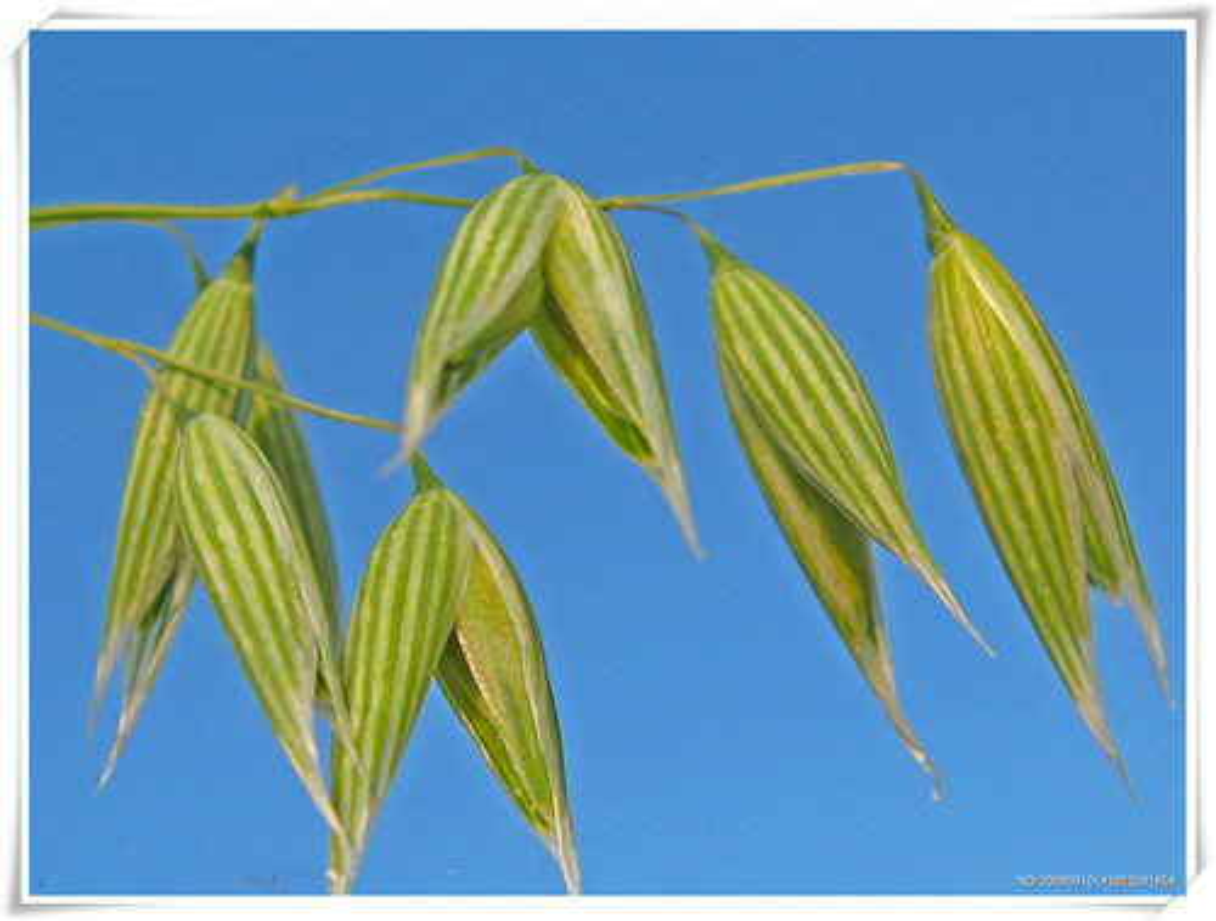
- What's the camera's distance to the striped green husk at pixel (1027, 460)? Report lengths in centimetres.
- Close to 7.6cm.
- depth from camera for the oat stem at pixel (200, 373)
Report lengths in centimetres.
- Estimated at 7.7cm.
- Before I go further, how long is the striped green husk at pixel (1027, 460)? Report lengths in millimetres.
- About 23mm.
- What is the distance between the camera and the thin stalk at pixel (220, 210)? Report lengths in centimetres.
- Close to 8.0cm.
